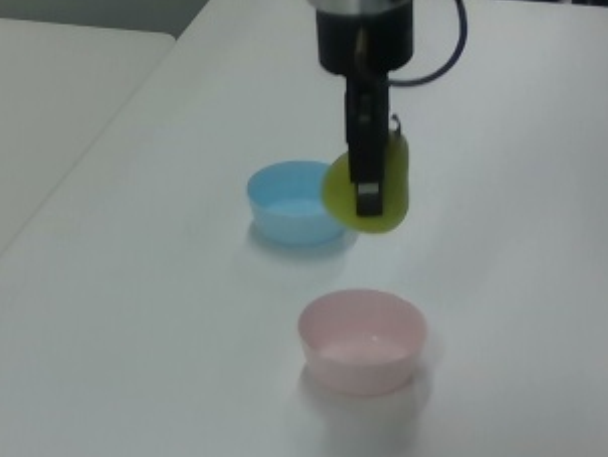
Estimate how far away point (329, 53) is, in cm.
94.5
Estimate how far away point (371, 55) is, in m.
0.930
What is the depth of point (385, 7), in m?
0.903
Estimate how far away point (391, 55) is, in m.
0.934
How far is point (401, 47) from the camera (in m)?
0.936
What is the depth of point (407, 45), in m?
0.942
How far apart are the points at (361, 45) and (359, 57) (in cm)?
1.0
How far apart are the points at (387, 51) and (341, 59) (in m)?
0.035
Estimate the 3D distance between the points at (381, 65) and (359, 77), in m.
0.019
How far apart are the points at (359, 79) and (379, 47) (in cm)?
2.9
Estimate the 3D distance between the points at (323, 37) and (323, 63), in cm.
2.2
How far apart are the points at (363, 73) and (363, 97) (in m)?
0.021
